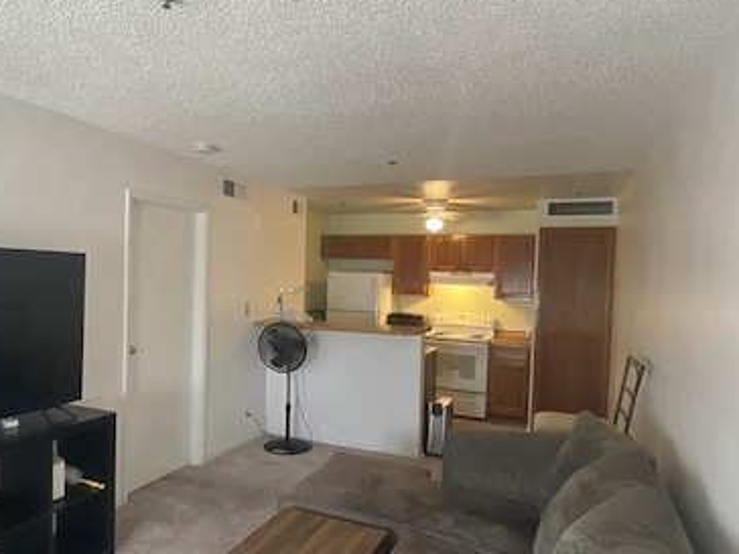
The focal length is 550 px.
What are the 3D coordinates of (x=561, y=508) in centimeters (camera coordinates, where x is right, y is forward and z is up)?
(64, 190, -79)

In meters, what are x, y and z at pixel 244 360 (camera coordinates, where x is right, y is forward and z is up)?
(-1.10, 4.68, -0.72)

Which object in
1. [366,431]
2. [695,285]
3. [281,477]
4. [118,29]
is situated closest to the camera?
[118,29]

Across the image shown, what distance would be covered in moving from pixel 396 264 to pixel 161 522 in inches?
167

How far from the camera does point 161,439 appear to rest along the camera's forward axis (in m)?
3.79

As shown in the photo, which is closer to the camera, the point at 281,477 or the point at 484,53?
the point at 484,53

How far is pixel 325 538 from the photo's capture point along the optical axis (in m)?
2.15

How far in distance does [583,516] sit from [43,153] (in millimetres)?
2883

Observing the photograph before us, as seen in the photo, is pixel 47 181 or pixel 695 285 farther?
pixel 47 181

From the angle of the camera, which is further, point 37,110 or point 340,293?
point 340,293

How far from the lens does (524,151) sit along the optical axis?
3541 mm

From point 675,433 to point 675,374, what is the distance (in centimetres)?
25

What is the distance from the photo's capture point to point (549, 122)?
296 centimetres

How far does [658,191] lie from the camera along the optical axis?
10.5 ft

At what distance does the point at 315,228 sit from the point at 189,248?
10.0ft

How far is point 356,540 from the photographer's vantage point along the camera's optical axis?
2143mm

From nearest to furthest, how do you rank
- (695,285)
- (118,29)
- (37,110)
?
(118,29) < (695,285) < (37,110)

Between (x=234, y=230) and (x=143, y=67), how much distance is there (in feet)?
7.54

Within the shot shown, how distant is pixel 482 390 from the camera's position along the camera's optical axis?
234 inches

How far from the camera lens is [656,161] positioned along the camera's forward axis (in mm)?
3289

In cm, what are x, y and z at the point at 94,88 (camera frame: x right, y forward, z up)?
(-125, 243, 85)

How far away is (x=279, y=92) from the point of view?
2.48 m

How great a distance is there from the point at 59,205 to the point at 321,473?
198cm
